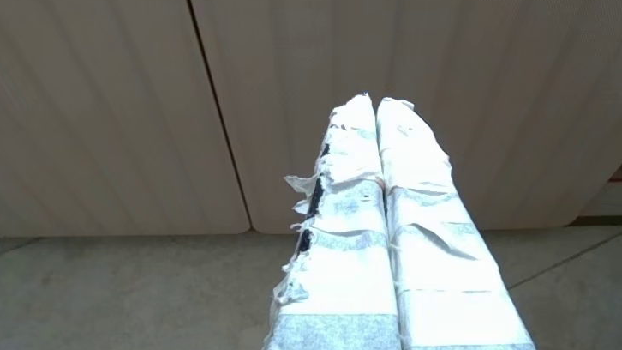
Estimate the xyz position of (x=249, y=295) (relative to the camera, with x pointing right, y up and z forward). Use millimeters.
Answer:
(-80, -157, 739)

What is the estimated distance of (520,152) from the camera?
0.559 m

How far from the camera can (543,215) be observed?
695 mm

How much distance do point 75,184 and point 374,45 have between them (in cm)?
37.5

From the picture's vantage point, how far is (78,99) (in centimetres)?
47.9

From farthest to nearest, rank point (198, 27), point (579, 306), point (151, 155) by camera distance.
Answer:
point (579, 306) > point (151, 155) > point (198, 27)

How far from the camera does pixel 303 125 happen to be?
20.30 inches

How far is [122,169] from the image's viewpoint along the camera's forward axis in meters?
0.583

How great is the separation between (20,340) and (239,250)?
0.293m

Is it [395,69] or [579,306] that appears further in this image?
[579,306]

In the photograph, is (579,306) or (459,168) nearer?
(459,168)

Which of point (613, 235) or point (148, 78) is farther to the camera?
point (613, 235)

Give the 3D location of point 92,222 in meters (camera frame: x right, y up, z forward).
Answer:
(-0.269, -0.058, 0.697)

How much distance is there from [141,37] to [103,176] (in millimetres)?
232

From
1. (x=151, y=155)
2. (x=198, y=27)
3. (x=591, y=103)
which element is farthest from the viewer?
(x=151, y=155)

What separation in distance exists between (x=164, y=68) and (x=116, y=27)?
5.1 cm

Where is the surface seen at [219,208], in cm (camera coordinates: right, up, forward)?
(-10.8, -3.8, 66.5)

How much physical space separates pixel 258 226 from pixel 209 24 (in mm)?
355

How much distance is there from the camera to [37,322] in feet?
2.390

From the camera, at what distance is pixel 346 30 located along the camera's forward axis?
408 millimetres

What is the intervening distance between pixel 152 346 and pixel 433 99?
47.1 cm

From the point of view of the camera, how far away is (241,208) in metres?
0.666

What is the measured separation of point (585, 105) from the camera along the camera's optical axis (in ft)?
1.613
